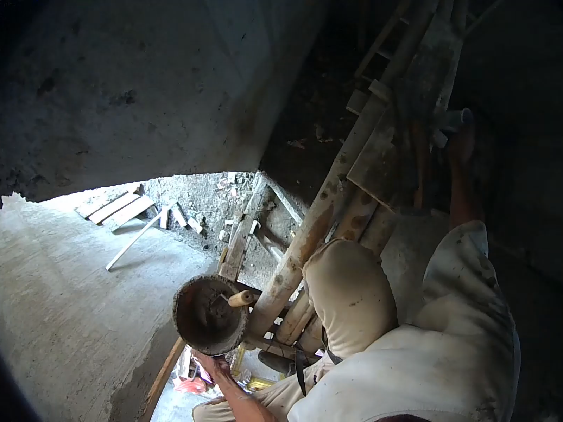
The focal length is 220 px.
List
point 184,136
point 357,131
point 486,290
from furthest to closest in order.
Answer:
point 357,131, point 184,136, point 486,290

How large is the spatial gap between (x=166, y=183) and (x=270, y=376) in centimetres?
254.8

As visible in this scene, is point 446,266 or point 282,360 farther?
point 282,360

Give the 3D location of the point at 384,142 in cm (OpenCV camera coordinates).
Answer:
(26.8, -18.4, 50.2)

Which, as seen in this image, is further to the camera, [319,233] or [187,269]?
[187,269]

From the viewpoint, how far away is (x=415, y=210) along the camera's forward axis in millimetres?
494

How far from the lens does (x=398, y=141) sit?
494 mm

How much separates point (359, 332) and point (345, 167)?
43.0cm

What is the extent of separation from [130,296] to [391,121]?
1639mm

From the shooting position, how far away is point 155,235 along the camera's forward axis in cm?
195.9

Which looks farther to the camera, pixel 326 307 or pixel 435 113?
pixel 435 113

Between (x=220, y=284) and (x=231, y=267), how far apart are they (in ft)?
0.596

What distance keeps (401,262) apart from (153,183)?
2.528 meters

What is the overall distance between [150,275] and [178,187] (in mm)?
1095

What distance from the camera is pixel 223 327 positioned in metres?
0.633

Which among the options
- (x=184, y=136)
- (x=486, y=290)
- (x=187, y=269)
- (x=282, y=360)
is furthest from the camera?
(x=187, y=269)

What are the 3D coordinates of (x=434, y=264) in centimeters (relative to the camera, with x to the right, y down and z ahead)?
(25.0, 8.9, 28.4)

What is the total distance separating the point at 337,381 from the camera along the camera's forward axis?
250 mm

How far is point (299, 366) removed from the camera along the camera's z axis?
1.524 feet

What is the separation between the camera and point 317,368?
43.8cm

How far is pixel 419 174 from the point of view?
1.491 ft

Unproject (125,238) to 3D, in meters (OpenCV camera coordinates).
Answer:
(-1.484, 0.246, 1.638)

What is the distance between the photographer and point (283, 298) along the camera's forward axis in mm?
648
